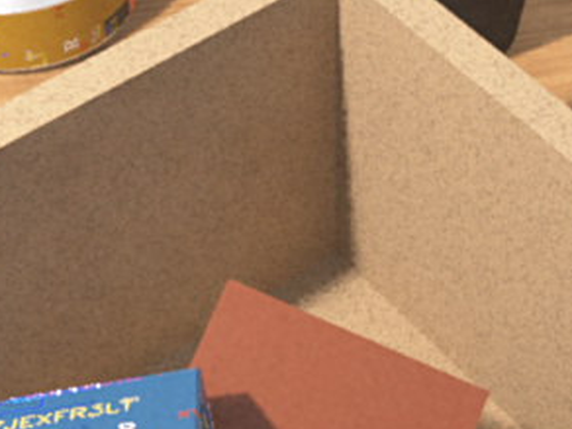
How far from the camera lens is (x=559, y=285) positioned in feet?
1.49

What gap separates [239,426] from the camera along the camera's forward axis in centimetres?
40.8

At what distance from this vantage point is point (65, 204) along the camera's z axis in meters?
0.46

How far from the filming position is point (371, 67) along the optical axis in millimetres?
480

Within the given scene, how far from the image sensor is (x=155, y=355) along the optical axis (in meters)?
0.53
